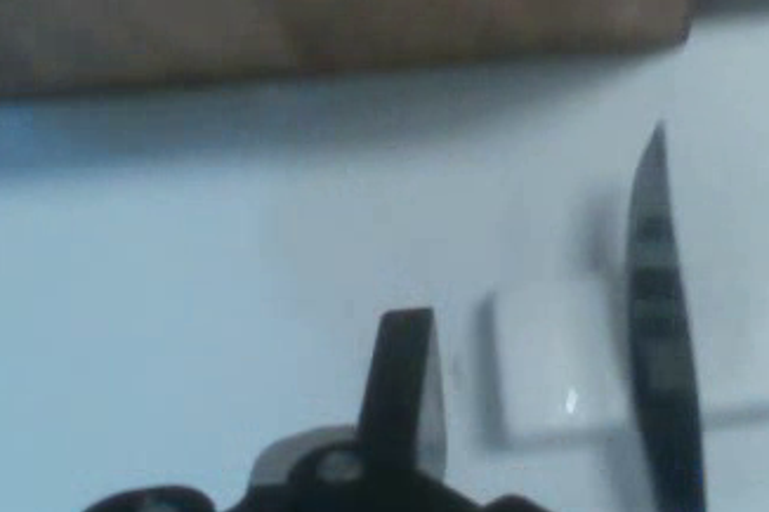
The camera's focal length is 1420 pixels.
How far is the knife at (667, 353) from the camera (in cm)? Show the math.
Real size ≈ 1.6 cm
Edges: (628, 358), (691, 350)
Size in pixels = sqrt((691 - 628)^2 + (358 - 350)^2) = 64 px
Depth = focal length * real size / size in pixels = 1420 * 1.6 / 64 = 35.5 cm
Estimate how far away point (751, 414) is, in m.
0.375
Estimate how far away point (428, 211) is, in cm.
40.7
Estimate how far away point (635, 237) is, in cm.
37.2
